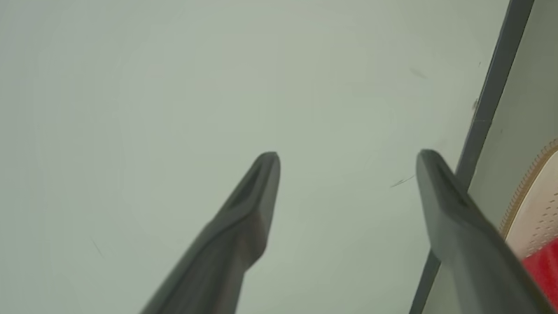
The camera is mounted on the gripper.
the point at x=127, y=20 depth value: 0.506 m
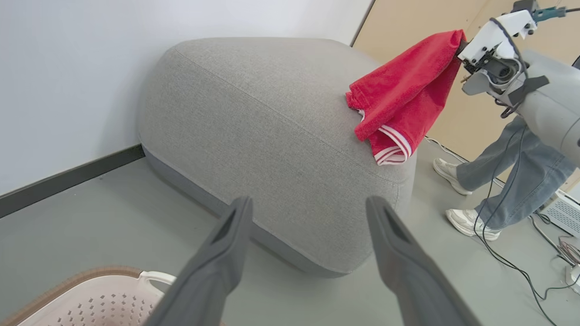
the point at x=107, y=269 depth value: 0.357 m
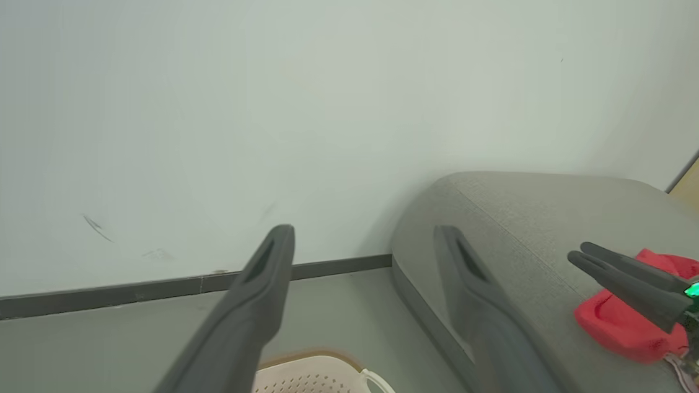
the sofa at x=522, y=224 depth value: 0.578 m
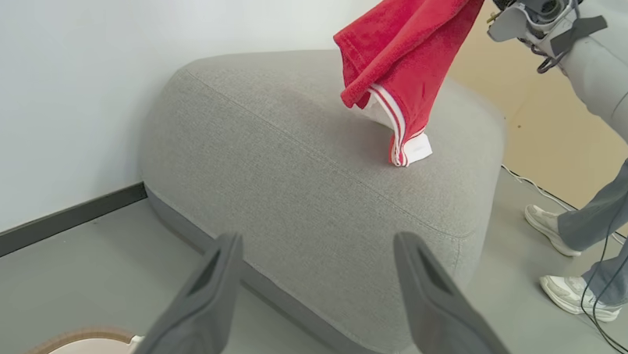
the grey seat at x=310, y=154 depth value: 0.528 m
